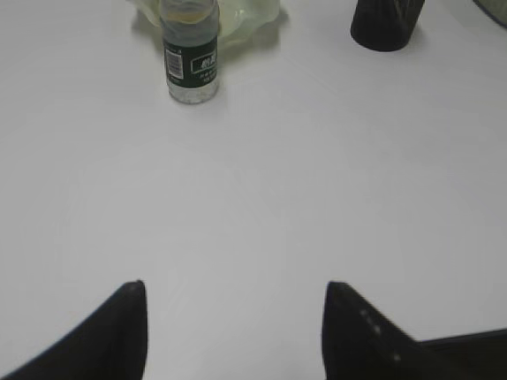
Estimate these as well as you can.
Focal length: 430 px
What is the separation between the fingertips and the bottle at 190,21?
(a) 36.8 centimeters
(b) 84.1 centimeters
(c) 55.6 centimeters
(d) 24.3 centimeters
a
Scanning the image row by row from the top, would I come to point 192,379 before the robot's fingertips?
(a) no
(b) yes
a
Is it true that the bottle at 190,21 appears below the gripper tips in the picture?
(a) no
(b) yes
a
